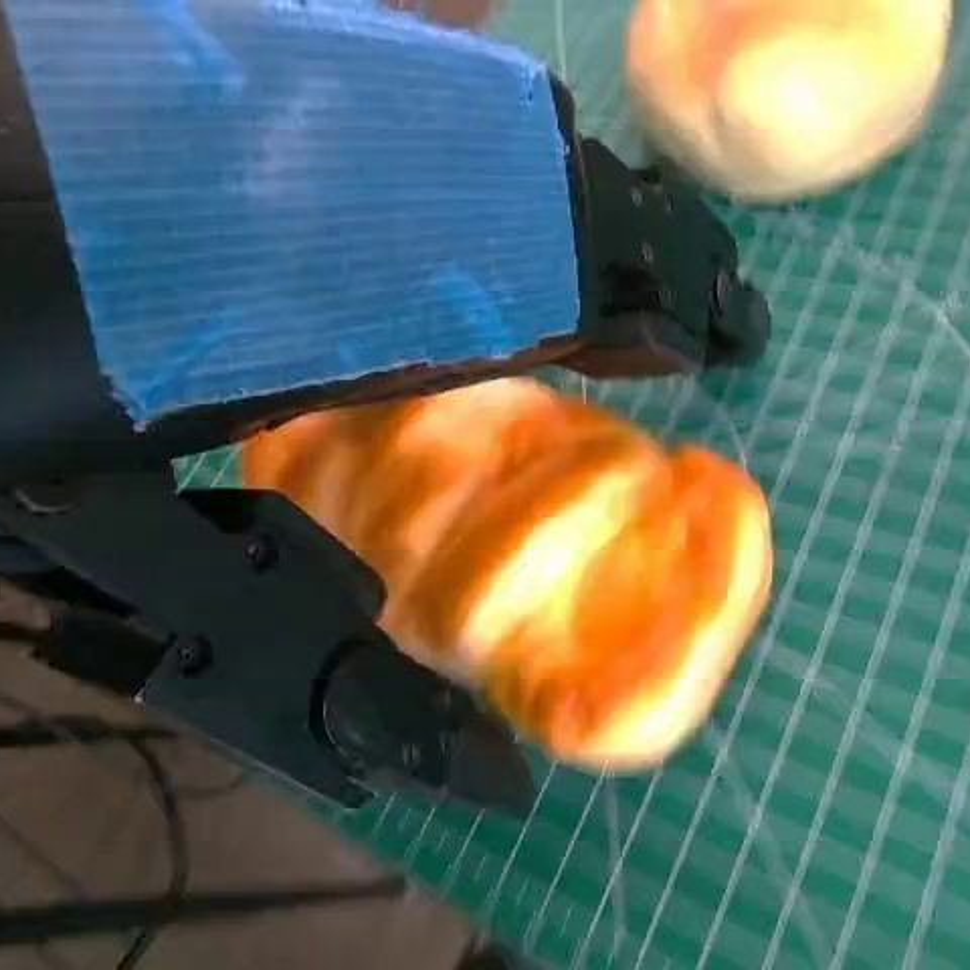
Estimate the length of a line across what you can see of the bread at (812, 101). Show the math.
Actual span: about 7.2 cm
Edge pixels: (633, 101), (930, 101)
Span in the image = 930 - 633 = 297 px
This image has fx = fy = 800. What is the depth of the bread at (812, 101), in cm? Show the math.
Distance from the camera = focal length * actual span / span in the image = 800 * 7.2 / 297 = 19.4 cm
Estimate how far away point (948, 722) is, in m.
0.14
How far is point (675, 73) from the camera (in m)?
0.19
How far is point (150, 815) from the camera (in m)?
0.97
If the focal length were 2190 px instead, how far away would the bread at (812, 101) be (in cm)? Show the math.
Distance from the camera = focal length * actual span / span in the image = 2190 * 7.2 / 297 = 53.1 cm
